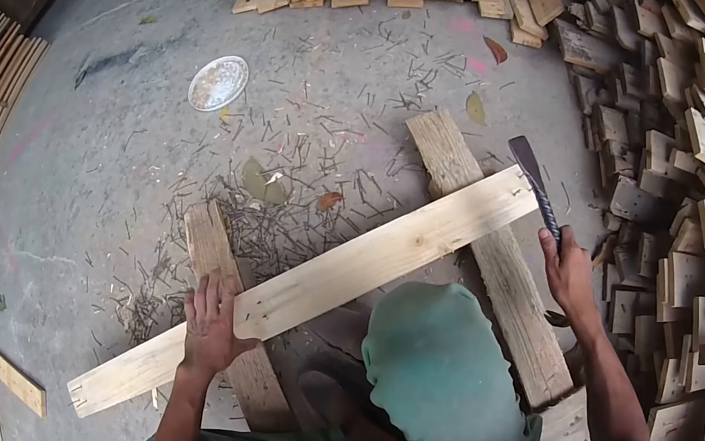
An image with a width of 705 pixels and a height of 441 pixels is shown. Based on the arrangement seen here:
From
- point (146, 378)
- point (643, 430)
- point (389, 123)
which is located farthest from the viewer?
point (389, 123)

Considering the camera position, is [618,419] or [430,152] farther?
[430,152]

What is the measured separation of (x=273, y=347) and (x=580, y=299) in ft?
1.910

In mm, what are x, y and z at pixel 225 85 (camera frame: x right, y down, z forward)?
(-361, -389, 885)

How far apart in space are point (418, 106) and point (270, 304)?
0.576 meters

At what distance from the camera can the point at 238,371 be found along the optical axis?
577 millimetres

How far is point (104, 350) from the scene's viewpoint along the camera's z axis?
0.721 meters

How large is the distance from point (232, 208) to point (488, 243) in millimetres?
564

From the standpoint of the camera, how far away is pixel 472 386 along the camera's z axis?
0.618 feet

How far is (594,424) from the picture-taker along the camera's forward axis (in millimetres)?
316

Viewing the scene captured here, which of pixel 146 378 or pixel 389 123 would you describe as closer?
pixel 146 378

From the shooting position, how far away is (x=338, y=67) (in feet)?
2.883

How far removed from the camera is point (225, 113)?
0.875 metres

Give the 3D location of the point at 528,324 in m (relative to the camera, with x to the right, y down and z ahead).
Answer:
(0.323, 0.186, 0.552)

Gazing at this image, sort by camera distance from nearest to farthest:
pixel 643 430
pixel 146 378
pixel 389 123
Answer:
pixel 643 430, pixel 146 378, pixel 389 123

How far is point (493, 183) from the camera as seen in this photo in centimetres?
61.2

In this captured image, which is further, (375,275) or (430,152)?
(430,152)

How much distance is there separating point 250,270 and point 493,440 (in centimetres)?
60.7

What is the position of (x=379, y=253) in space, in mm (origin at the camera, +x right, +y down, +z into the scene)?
(46, 56, 588)

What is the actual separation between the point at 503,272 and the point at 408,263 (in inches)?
7.20

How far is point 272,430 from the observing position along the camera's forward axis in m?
0.533

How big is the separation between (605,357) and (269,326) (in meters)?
0.536

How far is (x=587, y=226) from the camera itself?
68.6cm
